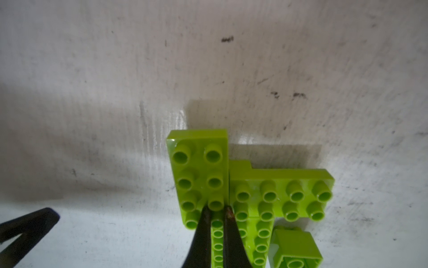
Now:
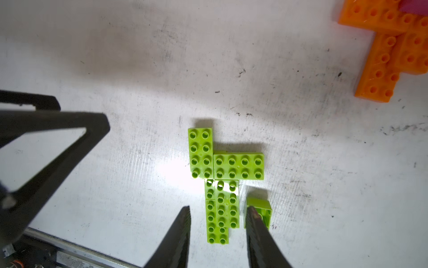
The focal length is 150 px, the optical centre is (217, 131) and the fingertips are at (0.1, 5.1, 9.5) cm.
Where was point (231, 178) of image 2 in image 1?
[263, 219]
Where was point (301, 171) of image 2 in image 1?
[372, 190]
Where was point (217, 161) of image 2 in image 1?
[240, 194]
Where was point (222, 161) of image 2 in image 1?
[249, 194]
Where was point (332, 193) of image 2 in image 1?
[407, 215]
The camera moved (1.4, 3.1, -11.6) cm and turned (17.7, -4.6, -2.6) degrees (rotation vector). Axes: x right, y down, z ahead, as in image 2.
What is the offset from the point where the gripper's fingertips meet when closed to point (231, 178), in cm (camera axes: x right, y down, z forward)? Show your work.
Same point in image 1: (263, 219)
Lens distortion: small
Without the rotation = (263, 219) rotated by (-17.7, 4.6, 2.6) degrees = (286, 307)
Shift in y = 307 − 178 = 129 px
Pixels from centre = 307 − 131 = 176 px
Depth = (focal length × move down − pixels from centre × move ahead) / shift = (150 × 3.1 − 176 × (-11.6)) / 129 = (465 − (-2041.6)) / 129 = 2506.6 / 129 = 19.4 cm
Right of the camera ≈ 1.8 cm
Down from the camera ≈ 5.7 cm
From the fingertips = (right, down, depth) − fingertips = (1.8, 5.7, 19.4) − (0.1, 5.1, 9.5) = (1.7, 0.6, 9.9) cm
Is that point where the fingertips would close? no
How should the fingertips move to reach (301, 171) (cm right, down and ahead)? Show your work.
Same point in image 1: (372, 190)
Lens distortion: small
Without the rotation = (372, 190) rotated by (-17.7, 4.6, 2.6) degrees = (435, 275)
Shift in x = 435 − 301 = 134 px
Pixels from centre = 435 − 217 = 218 px
Depth = (focal length × move right − pixels from centre × move ahead) / shift = (150 × 1.4 − 218 × (-11.6)) / 134 = (210 − (-2528.8)) / 134 = 2738.8 / 134 = 20.4 cm
Right of the camera ≈ 11.4 cm
Down from the camera ≈ 5.1 cm
From the fingertips = (right, down, depth) − fingertips = (11.4, 5.1, 20.4) − (0.1, 5.1, 9.5) = (11.3, 0.0, 10.9) cm
Is that point where the fingertips would close? no
